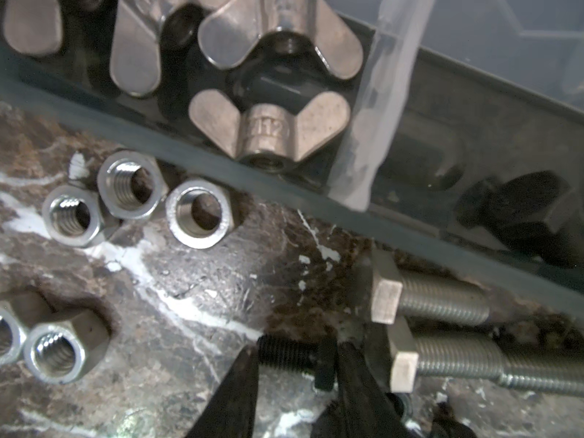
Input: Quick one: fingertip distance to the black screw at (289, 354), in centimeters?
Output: The black screw at (289, 354) is 0.5 centimeters away.
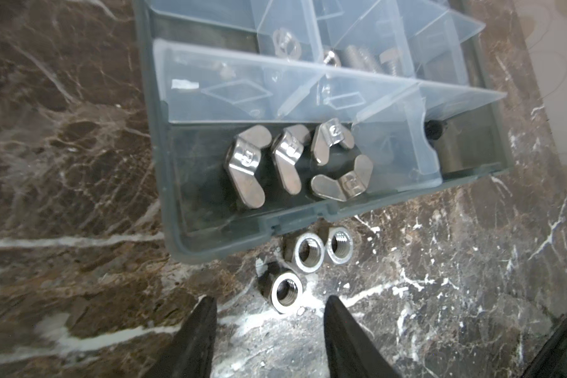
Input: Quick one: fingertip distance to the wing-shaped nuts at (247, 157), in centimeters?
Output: The wing-shaped nuts at (247, 157) is 7.2 centimeters away.
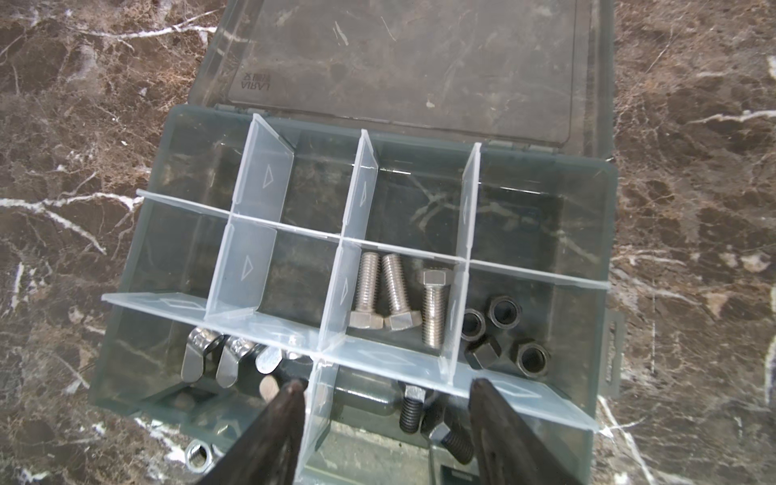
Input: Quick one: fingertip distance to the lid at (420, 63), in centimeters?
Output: The lid at (420, 63) is 23.5 centimeters away.
